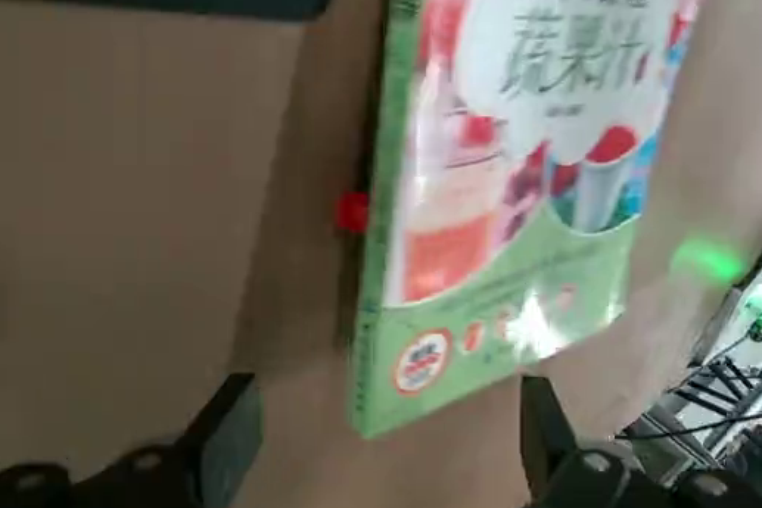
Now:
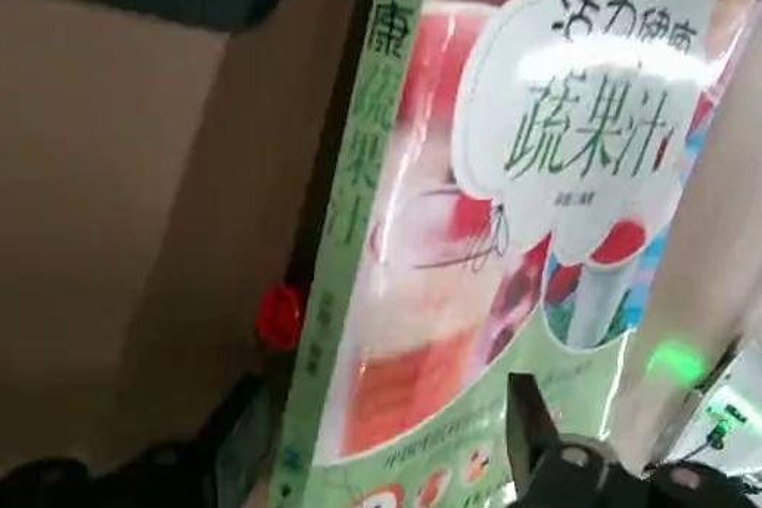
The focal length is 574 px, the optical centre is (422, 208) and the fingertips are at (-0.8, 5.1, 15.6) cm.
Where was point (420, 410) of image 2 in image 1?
[457, 274]
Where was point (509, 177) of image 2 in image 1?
[504, 99]
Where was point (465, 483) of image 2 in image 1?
[497, 335]
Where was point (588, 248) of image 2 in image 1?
[583, 150]
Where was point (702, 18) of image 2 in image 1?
out of view
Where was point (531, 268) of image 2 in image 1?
[533, 167]
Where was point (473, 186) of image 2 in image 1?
[476, 107]
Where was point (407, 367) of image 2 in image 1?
[443, 240]
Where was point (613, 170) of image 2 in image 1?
[597, 85]
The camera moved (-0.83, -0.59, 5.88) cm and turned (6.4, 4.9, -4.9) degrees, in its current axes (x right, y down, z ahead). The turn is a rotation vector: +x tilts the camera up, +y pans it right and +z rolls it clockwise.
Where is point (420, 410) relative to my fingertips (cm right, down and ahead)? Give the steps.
Same point in image 1: (457, 274)
Lens distortion: small
With the camera's turn undone = (457, 274) rotated by (-6.4, -4.9, 4.9) degrees = (399, 341)
Parallax in y = 341 - 410 = -69 px
Pixels from centre = 341 - 208 = 133 px
Depth = (focal length · move down - pixels from centre · move ahead) / parallax = (574 · (-0.59) - 133 · 5.88) / (-69) = (-338.66 - 782.04) / (-69) = -1120.7 / (-69) = 16.2 cm
Right of the camera = (x - centre x) · depth / focal length = (420 - 422) · 16.2 / 574 = -0.1 cm
Down from the camera = (y - centre y) · depth / focal length = (410 - 208) · 16.2 / 574 = 5.7 cm
From the fingertips = (right, down, depth) - fingertips = (-0.1, 5.7, 16.2) - (-0.8, 5.1, 15.6) = (0.7, 0.6, 0.6) cm
Between the fingers? maybe
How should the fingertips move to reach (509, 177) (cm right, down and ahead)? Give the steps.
Same point in image 1: (504, 99)
Lens distortion: small
With the camera's turn undone = (504, 99) rotated by (-6.4, -4.9, 4.9) degrees = (460, 170)
Parallax in x = 460 - 509 = -49 px
Pixels from centre = 460 - 422 = 38 px
Depth = (focal length · move right - pixels from centre · move ahead) / parallax = (574 · (-0.83) - 38 · 5.88) / (-49) = (-476.42 - 223.44) / (-49) = -699.86 / (-49) = 14.3 cm
Right of the camera = (x - centre x) · depth / focal length = (509 - 422) · 14.3 / 574 = 2.2 cm
Down from the camera = (y - centre y) · depth / focal length = (177 - 208) · 14.3 / 574 = -0.8 cm
From the fingertips = (right, down, depth) - fingertips = (2.2, -0.8, 14.3) - (-0.8, 5.1, 15.6) = (3.0, -5.9, -1.3) cm
Between the fingers? no
